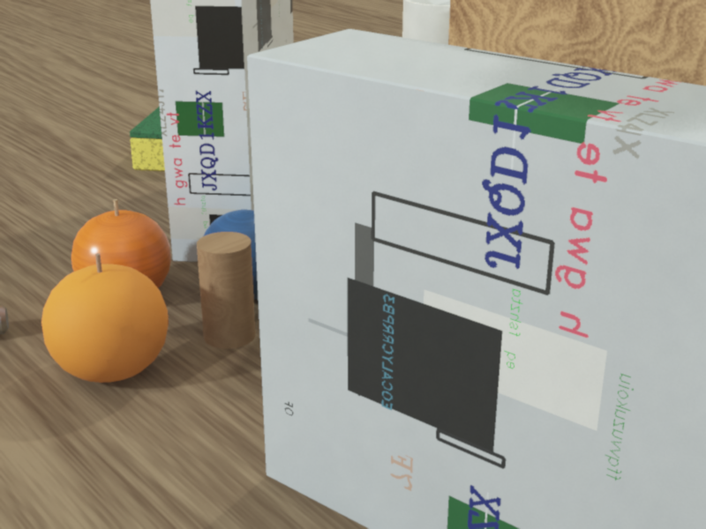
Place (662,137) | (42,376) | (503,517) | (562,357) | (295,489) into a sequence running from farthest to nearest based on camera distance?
(42,376) > (295,489) > (503,517) > (562,357) > (662,137)

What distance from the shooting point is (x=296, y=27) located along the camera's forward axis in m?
1.38

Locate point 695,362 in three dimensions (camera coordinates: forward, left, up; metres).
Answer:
(0.293, -0.103, -0.030)

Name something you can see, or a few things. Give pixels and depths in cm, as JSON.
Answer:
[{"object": "cylinder", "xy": [226, 289], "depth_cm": 54.0}]

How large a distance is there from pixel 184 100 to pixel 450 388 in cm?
32.9

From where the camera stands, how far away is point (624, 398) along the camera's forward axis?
31.3 centimetres

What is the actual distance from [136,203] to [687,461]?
545mm

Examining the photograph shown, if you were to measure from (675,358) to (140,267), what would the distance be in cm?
36.4

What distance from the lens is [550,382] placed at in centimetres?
32.9

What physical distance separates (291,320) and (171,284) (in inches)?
9.79

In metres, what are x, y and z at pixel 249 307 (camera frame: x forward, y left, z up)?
(0.554, 0.059, -0.024)

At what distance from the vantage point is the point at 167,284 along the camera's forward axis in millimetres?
632

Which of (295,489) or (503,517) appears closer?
(503,517)

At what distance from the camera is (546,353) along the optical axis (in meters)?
0.33

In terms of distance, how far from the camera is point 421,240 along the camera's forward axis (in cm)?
34.4

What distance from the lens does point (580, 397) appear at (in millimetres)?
323

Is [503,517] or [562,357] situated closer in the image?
[562,357]

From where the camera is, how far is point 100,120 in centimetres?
96.7
